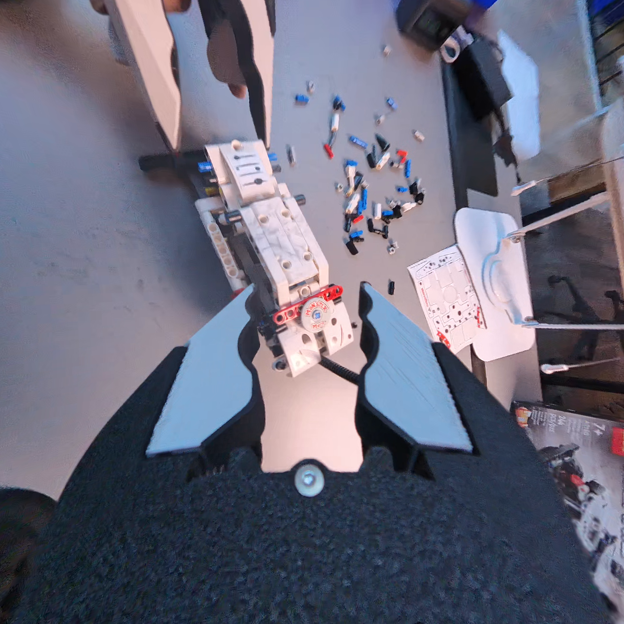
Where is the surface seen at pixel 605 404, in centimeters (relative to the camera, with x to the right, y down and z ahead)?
(211.8, 66.5, 189.0)

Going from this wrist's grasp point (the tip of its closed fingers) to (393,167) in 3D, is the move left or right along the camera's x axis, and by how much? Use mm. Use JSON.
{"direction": "right", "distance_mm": 104}

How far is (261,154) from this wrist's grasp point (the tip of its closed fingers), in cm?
10.3

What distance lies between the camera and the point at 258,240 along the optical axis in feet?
0.528

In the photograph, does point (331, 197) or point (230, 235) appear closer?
point (230, 235)

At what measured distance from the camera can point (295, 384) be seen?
24.9cm

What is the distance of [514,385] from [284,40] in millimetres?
546

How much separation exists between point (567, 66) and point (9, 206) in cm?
417.0

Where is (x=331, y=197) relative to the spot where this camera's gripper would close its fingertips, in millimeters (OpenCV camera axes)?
(22, -112, 135)

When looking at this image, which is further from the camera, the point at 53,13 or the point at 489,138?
the point at 489,138

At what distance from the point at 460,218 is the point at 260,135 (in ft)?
1.030

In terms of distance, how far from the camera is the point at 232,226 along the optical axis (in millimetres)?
187

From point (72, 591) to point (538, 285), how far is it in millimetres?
2430

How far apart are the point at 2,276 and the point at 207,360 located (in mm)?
188

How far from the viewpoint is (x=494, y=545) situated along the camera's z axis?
1.71 inches

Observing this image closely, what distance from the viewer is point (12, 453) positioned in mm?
162

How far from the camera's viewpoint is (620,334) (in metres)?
1.570

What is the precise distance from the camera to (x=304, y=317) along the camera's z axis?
16.9 cm

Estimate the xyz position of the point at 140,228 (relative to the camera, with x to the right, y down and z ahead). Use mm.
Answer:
(-134, -65, 204)

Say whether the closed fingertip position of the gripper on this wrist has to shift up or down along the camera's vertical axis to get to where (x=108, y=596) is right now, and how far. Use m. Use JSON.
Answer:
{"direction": "down", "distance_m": 0.056}

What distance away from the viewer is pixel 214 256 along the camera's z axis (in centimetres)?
22.7

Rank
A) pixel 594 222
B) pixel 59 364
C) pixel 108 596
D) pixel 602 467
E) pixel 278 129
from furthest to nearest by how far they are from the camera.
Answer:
1. pixel 594 222
2. pixel 602 467
3. pixel 278 129
4. pixel 59 364
5. pixel 108 596

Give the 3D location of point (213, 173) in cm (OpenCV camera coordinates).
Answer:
(-6.6, -9.2, 17.4)

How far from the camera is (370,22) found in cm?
34.2

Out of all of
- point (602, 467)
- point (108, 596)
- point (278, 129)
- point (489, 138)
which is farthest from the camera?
point (489, 138)

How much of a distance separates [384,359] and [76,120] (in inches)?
10.75
